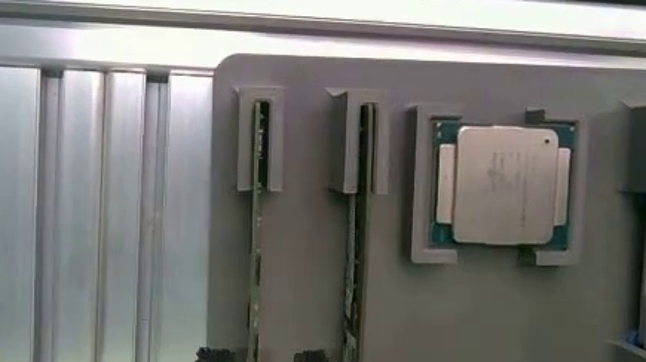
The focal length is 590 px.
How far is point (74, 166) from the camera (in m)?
0.228
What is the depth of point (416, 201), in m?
0.212
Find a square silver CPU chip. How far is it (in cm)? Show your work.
Location: (504, 181)
Endpoints: (498, 126), (498, 244)
Size in the image = 244 − 126 = 118 px
Actual size ≈ 4.2 cm
Depth = focal length × actual size ÷ size in the image = 590 × 4.2 ÷ 118 = 21.0 cm
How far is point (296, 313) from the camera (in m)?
0.221
